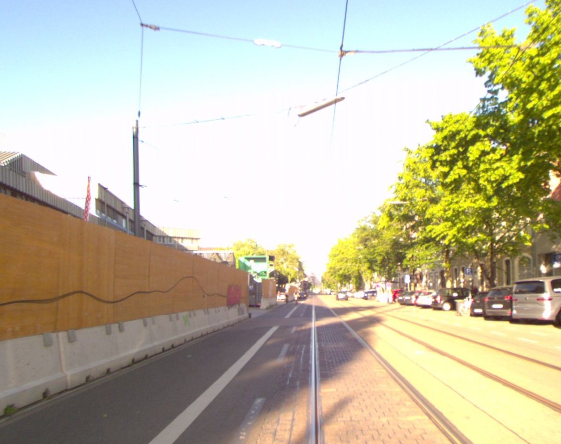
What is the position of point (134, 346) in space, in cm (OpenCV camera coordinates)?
(-343, 298, 985)

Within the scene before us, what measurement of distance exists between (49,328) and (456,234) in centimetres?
2144

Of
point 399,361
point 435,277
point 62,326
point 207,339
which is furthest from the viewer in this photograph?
point 435,277

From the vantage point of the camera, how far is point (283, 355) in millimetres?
10570

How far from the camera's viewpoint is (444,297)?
93.6 feet

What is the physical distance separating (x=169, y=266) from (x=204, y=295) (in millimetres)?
4162

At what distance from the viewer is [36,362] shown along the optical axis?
6540 mm

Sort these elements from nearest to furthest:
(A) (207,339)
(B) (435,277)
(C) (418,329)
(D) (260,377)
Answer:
(D) (260,377)
(A) (207,339)
(C) (418,329)
(B) (435,277)

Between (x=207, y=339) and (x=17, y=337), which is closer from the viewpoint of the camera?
(x=17, y=337)

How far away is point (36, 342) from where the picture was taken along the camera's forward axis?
6682mm

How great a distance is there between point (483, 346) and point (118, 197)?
2437 inches

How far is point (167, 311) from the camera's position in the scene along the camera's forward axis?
12.6m

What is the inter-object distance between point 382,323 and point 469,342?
8238 mm

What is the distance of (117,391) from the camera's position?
746 cm

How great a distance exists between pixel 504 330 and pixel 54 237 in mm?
16395

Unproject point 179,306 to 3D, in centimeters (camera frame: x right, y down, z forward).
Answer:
(-322, 280, 1361)

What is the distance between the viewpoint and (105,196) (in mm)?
59497

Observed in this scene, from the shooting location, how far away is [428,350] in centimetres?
1085

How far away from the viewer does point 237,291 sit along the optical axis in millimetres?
23410

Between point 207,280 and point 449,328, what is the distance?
411 inches

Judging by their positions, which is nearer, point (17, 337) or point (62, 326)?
point (17, 337)

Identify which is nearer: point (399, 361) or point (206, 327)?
point (399, 361)

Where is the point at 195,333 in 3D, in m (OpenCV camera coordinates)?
(-2.99, 3.99, 14.71)
